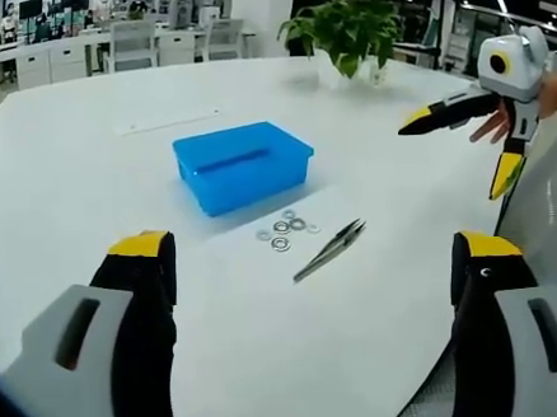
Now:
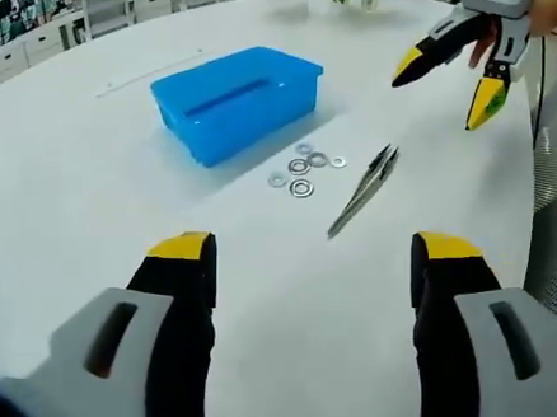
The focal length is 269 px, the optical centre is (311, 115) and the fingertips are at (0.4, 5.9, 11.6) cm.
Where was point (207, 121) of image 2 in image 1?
[216, 179]
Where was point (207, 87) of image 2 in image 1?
[219, 150]
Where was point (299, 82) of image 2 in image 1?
[293, 159]
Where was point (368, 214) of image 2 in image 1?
[329, 270]
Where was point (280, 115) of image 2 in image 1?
[275, 183]
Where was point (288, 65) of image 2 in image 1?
[286, 143]
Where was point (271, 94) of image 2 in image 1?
[269, 165]
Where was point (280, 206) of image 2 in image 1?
[262, 256]
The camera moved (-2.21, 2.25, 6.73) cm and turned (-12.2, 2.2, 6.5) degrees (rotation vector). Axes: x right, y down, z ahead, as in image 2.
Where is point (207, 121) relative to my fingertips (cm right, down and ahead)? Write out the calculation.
Same point in image 1: (216, 179)
Lens distortion: too large to triangulate
Depth by eye ≈ 20.9 cm
Right of the camera ≈ -8.5 cm
Down from the camera ≈ 0.5 cm
From the fingertips = (right, down, depth) − fingertips = (-8.5, 0.5, 20.9) − (0.4, 5.9, 11.6) = (-8.9, -5.4, 9.3) cm
Between the fingers? no
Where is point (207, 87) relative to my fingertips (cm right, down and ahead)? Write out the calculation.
Same point in image 1: (219, 150)
Lens distortion: too large to triangulate
Depth by eye ≈ 32.0 cm
Right of the camera ≈ -13.1 cm
Down from the camera ≈ -3.5 cm
From the fingertips = (right, down, depth) − fingertips = (-13.1, -3.5, 32.0) − (0.4, 5.9, 11.6) = (-13.5, -9.4, 20.4) cm
Between the fingers? no
